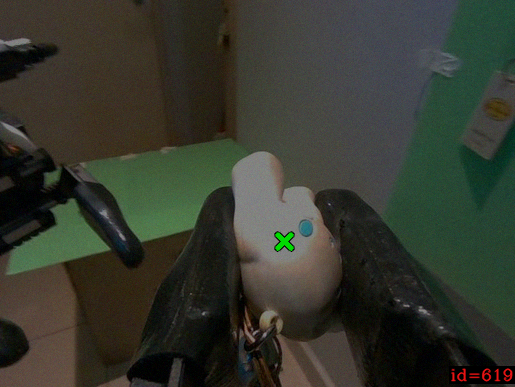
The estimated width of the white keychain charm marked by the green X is 24 millimetres.
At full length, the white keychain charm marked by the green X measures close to 50 millimetres.
